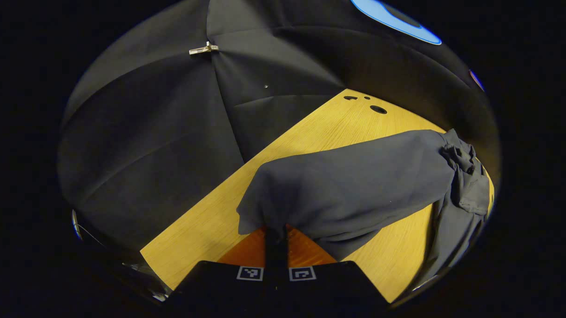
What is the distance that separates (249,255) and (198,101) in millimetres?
539

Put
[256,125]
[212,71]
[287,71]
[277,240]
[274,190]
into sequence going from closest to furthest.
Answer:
[277,240], [274,190], [212,71], [287,71], [256,125]

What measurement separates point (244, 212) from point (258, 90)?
0.511 meters

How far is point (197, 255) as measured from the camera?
116mm

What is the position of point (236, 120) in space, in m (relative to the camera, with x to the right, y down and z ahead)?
(-0.182, -0.173, 0.551)

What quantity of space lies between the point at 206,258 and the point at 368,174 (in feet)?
0.816

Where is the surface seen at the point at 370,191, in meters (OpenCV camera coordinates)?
(0.118, 0.048, 0.172)

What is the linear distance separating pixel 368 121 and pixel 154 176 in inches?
29.20

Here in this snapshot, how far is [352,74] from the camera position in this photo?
411 millimetres

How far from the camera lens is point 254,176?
7.63 inches

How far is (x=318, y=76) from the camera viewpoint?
471 mm

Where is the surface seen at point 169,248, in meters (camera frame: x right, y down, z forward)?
(-0.146, 0.131, 0.115)

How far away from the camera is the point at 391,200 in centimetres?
15.6

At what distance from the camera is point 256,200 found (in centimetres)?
16.6

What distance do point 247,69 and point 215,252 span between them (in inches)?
23.14

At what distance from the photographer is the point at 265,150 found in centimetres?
25.4

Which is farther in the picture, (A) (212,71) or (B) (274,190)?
(A) (212,71)

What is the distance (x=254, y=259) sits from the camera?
0.256ft

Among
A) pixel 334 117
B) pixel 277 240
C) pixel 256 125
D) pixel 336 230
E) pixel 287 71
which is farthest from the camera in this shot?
pixel 256 125

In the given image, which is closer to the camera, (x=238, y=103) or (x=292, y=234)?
(x=292, y=234)

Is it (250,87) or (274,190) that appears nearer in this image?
(274,190)

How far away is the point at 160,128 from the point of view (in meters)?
0.371

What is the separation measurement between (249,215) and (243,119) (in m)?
0.491
